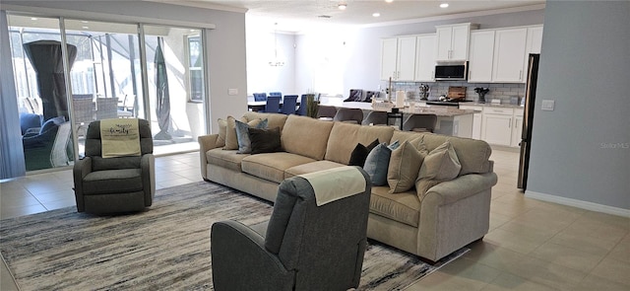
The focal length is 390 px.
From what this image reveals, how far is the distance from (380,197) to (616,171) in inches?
109

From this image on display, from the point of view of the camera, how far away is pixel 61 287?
263 centimetres

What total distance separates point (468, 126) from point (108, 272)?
515cm

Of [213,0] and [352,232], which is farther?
[213,0]

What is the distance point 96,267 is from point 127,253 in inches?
10.7

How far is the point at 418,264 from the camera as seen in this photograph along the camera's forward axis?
9.75 feet

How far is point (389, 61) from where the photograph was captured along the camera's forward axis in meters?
9.46

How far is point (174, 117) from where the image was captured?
288 inches

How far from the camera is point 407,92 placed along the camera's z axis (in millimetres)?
9547

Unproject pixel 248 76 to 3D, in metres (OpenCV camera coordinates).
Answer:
(-1.89, -1.97, 11.14)

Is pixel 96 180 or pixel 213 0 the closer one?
pixel 96 180

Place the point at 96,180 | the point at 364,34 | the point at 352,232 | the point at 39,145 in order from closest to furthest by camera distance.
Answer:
the point at 352,232 < the point at 96,180 < the point at 39,145 < the point at 364,34

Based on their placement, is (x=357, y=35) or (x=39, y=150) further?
(x=357, y=35)

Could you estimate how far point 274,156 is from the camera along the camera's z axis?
175 inches

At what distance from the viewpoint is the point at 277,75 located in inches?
466

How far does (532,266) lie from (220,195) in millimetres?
3262

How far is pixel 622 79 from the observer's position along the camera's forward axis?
3926 millimetres

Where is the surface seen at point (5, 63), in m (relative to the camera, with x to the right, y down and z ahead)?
(-4.11, -1.08, 5.19)

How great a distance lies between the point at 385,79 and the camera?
9727mm

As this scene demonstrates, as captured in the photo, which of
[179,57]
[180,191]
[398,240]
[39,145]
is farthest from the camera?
[179,57]

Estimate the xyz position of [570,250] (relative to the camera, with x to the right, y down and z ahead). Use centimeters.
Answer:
(213, 87, 325)

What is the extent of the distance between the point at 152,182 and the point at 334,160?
75.7 inches

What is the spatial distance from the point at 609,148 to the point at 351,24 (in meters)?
6.92
